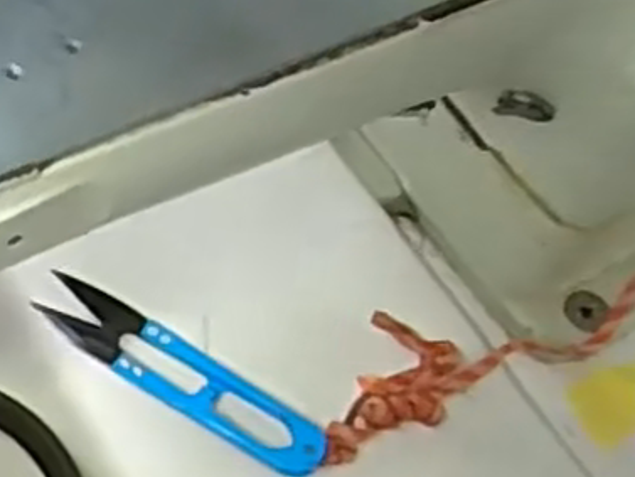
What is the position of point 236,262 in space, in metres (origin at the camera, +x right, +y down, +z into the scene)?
(-0.028, 0.008, 0.392)

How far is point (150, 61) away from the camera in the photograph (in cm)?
26.4

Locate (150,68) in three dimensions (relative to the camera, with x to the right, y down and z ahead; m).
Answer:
(-0.038, -0.039, 0.263)

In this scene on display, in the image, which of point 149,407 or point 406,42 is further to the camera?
point 149,407

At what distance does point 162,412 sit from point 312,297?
65 mm

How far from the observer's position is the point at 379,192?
1.420ft

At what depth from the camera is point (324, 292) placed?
394mm

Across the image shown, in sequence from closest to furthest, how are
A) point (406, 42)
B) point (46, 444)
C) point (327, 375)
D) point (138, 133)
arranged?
point (138, 133) → point (406, 42) → point (46, 444) → point (327, 375)

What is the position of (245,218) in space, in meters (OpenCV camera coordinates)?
(-0.025, -0.007, 0.399)

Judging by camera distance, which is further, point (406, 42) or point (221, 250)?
point (221, 250)

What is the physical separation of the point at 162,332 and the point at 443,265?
0.11m

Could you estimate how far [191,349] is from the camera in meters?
0.38

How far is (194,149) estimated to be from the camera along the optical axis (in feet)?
0.89

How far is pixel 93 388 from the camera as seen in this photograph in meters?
0.36

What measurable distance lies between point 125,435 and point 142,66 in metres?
0.14

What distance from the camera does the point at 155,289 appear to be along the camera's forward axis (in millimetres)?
382

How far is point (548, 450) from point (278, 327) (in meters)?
0.09

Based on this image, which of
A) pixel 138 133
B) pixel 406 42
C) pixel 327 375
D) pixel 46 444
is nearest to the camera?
pixel 138 133

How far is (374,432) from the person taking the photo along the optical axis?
0.37 m

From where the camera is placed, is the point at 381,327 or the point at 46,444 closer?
the point at 46,444

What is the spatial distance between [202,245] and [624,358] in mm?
153
